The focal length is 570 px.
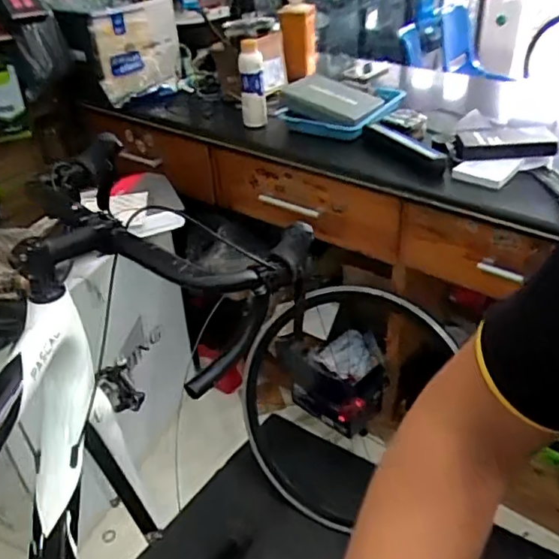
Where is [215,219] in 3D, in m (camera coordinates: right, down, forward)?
(-0.183, -0.171, 1.639)

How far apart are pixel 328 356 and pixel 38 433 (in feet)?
3.101

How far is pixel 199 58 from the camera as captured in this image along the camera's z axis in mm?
1855

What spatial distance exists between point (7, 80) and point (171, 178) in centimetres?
52.2

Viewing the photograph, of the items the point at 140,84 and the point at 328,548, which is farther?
the point at 140,84

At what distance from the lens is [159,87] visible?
1.753 m

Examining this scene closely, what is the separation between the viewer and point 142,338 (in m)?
1.623

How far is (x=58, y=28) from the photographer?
1648mm

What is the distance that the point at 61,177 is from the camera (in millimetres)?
936

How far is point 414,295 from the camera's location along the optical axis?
1.431 m

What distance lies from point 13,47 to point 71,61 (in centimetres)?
16.4

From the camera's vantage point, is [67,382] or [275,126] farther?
[275,126]

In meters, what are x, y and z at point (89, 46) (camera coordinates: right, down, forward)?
(-0.555, -0.678, 1.685)

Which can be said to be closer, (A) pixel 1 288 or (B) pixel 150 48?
(A) pixel 1 288

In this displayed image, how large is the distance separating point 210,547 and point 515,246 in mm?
998

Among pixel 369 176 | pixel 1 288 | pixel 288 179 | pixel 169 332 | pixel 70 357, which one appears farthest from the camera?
pixel 169 332

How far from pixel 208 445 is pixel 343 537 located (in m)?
0.543

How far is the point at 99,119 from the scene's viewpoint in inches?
70.80

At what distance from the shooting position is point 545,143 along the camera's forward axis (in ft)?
4.041

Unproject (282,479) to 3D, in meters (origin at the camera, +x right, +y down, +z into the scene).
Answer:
(0.008, 0.544, 1.563)

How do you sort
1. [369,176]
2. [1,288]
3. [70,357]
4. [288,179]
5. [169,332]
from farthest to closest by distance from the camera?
1. [169,332]
2. [288,179]
3. [369,176]
4. [1,288]
5. [70,357]

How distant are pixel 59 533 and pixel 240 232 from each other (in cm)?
102.7

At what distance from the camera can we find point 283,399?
187.4 cm
